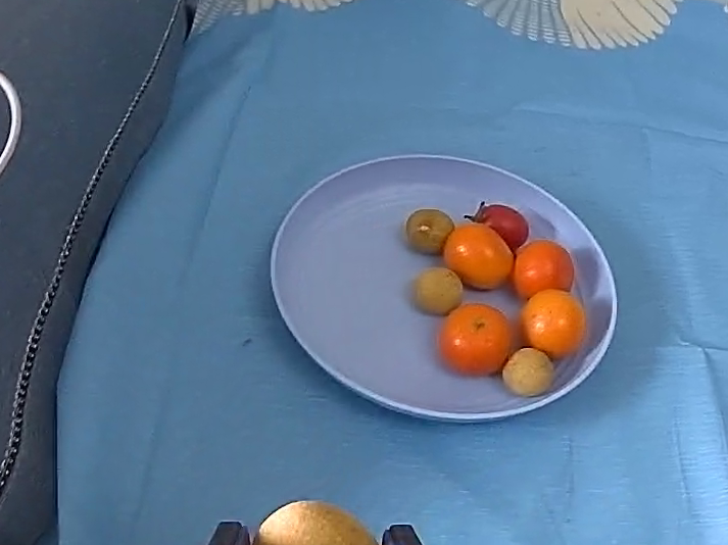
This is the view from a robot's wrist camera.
### Hey, can you tell me if the small orange fruit at (553, 318) is narrower than 7 centimetres?
1: No
2: Yes
2

### what sideways direction should the small orange fruit at (553, 318) move in to be centred in the image horizontally?
1: right
2: left
2

